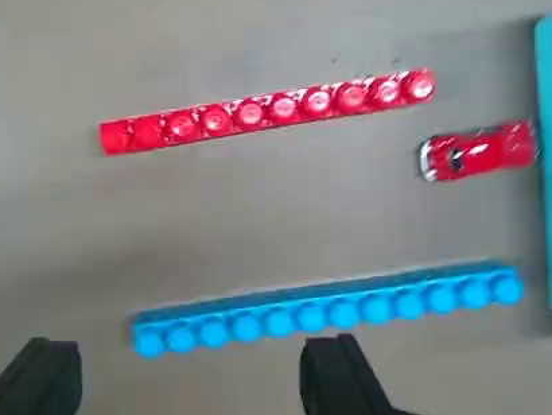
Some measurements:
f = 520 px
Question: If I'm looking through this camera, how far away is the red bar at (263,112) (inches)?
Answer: 17.8 inches.

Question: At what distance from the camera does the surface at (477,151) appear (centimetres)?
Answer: 51.2 centimetres.

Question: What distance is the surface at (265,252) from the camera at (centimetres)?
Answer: 53.1 centimetres.

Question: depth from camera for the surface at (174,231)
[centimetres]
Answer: 51.8 centimetres.

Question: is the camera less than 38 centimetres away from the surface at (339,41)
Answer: No.

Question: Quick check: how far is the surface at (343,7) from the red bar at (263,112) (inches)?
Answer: 5.5 inches.

